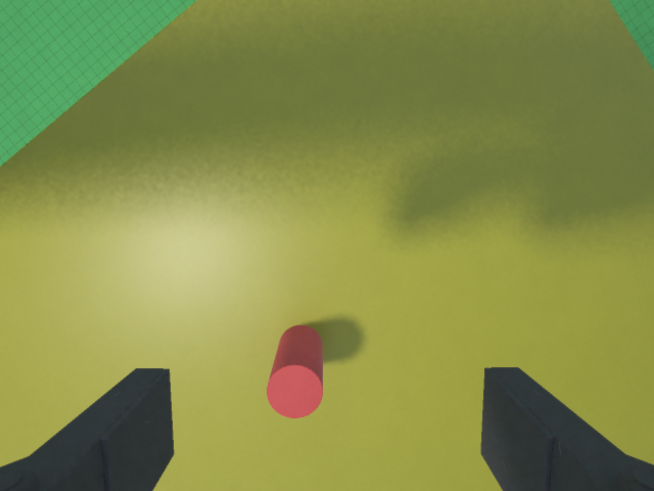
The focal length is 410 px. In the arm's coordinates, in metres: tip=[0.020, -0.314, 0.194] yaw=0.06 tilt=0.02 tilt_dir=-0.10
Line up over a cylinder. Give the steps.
Cylinder: at (296, 373)
Where the gripper would land: (322, 263)
Offset right in the image: about -0.017 m
Offset up in the image: about -0.058 m
Image right, in the arm's axes = (cos(yaw), sin(yaw)) = (cos(0.06), sin(0.06)) = (0.998, 0.060)
Image up, in the arm's axes = (-sin(yaw), cos(yaw)) = (-0.060, 0.998)
Move = offset right * image right + offset up * image up = -0.017 * (0.998, 0.060) + (-0.058) * (-0.060, 0.998) = (-0.013, -0.059) m
New position = tip + move = (0.020, -0.314) + (-0.013, -0.059) = (0.007, -0.373) m
Distance to move = sqrt((-0.013)^2 + (-0.059)^2) = 0.060 m
Lined up already (within 0.02 m)? 0.060 >= 0.02, so no
